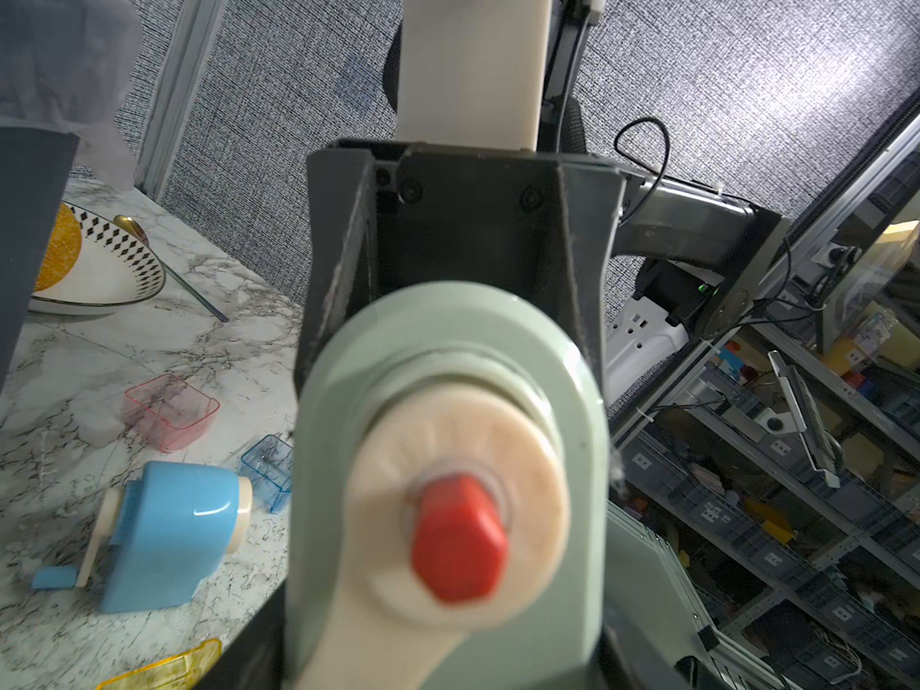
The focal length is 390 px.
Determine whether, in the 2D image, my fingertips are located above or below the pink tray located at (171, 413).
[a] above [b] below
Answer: [b] below
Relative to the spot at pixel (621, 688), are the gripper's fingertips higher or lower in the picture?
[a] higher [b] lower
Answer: [a] higher
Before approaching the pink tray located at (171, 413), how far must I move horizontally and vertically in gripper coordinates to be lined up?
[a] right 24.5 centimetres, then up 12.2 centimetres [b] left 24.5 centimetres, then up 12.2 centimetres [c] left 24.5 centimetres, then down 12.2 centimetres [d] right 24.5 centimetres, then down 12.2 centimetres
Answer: [c] left 24.5 centimetres, then down 12.2 centimetres
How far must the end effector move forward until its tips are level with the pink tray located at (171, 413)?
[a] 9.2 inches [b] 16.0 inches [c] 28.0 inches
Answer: [a] 9.2 inches
